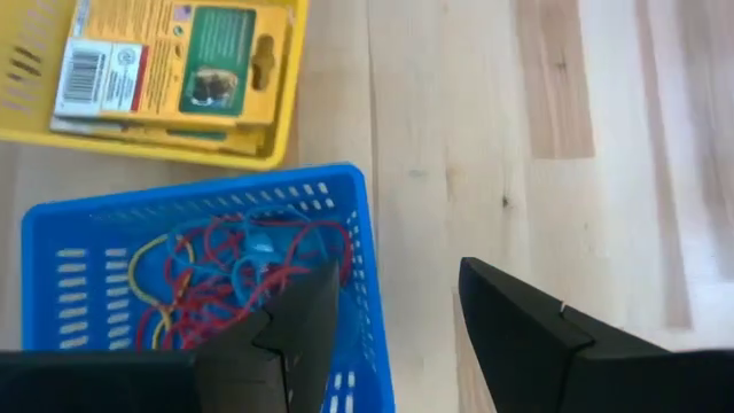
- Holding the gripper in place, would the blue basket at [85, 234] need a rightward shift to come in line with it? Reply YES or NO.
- YES
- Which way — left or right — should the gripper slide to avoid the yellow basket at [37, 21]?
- right
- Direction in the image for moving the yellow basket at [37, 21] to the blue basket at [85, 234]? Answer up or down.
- down
